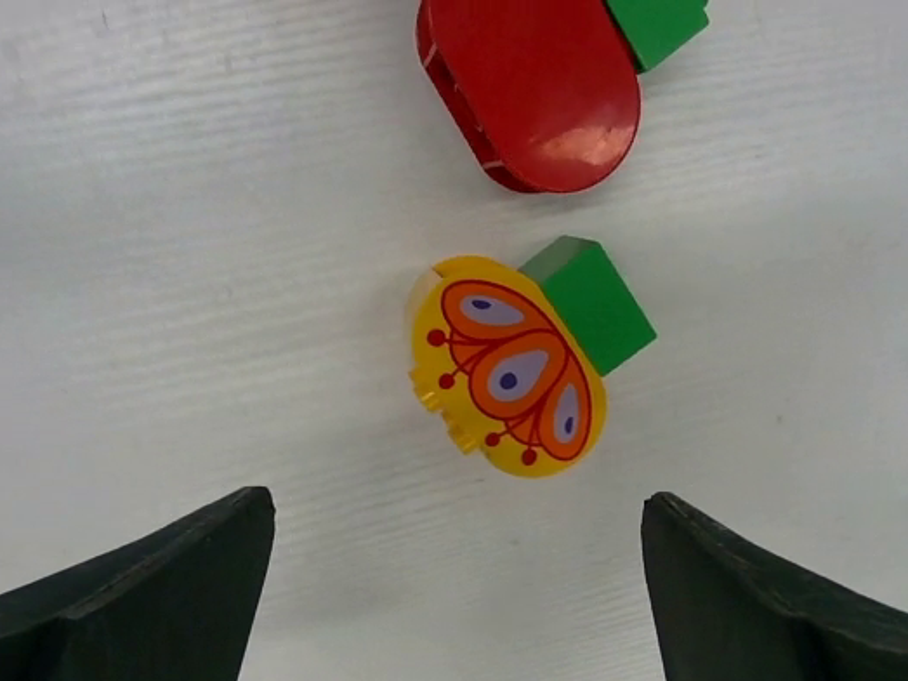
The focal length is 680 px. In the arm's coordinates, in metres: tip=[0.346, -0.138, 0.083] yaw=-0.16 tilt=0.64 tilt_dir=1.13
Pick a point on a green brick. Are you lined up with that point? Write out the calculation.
Green brick: at (575, 270)
Where the gripper would land if lowered straight down: (417, 426)
Offset right in the image ≈ 0.037 m
Offset up in the image ≈ 0.048 m
Image right, in the arm's axes = (cos(yaw), sin(yaw)) = (cos(-0.16), sin(-0.16)) = (0.987, -0.159)
Image up, in the arm's axes = (-sin(yaw), cos(yaw)) = (0.159, 0.987)
Move = offset right × image right + offset up × image up = 0.037 × (0.987, -0.159) + 0.048 × (0.159, 0.987) = (0.044, 0.041) m
New position = tip + move = (0.346, -0.138) + (0.044, 0.041) = (0.390, -0.097) m
Length of the move = √(0.044² + 0.041²) = 0.060 m
Lined up (within 0.02 m)? 0.060 ≥ 0.02, so no
